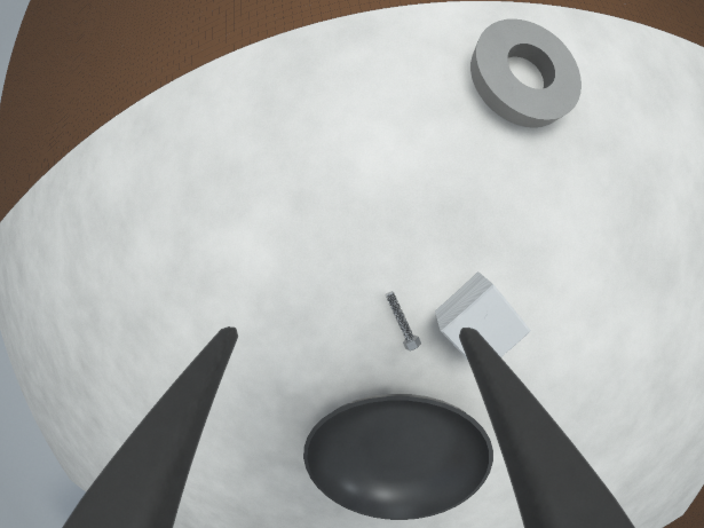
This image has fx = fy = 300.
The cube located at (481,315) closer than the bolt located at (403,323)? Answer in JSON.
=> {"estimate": true}
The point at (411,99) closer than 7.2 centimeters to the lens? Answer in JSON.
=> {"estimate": false}
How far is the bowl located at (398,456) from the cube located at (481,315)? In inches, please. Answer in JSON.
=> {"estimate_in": 5.5}
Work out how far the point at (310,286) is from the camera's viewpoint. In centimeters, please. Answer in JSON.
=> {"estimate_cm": 19.5}
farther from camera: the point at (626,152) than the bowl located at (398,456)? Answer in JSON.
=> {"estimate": false}
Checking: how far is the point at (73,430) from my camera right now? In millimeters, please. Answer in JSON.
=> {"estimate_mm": 334}
